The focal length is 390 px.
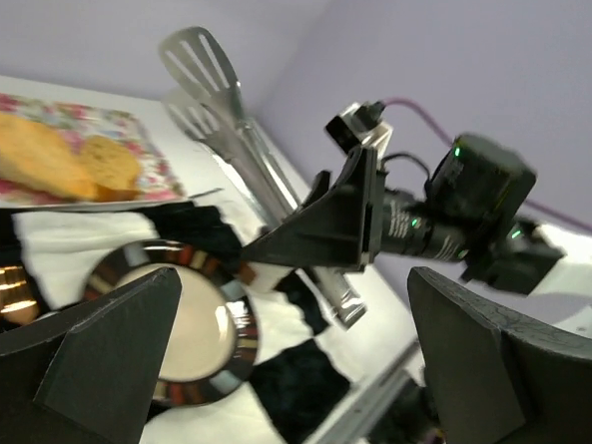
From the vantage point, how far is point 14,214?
1.433 ft

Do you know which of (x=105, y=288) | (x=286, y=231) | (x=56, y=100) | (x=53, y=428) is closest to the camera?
(x=53, y=428)

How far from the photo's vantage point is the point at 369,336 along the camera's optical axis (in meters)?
0.70

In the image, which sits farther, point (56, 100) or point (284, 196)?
point (56, 100)

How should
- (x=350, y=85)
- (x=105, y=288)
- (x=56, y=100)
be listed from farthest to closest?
(x=350, y=85) → (x=56, y=100) → (x=105, y=288)

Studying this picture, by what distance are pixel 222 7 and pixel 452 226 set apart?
25.42 inches

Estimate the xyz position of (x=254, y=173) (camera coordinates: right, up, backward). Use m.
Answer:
(-0.034, 0.040, -0.323)

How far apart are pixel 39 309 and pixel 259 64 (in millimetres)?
736

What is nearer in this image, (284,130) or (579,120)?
(579,120)

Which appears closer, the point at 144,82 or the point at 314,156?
the point at 144,82

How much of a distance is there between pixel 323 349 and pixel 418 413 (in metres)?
0.17

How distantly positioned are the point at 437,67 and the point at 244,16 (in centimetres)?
41.0

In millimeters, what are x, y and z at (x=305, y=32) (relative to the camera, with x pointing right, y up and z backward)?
(25, 459, -952)

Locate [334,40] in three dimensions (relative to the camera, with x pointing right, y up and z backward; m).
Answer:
(0.092, 0.426, -0.921)

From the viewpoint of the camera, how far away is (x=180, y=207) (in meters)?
0.62

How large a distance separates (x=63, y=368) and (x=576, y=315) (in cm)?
56.9

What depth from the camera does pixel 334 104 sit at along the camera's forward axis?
938mm

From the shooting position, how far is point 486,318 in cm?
8.9

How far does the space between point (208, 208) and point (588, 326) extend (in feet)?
1.82

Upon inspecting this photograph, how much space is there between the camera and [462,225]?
1.162 feet

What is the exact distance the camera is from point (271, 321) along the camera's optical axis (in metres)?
0.57

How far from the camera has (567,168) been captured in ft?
2.26

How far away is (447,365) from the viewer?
0.11m
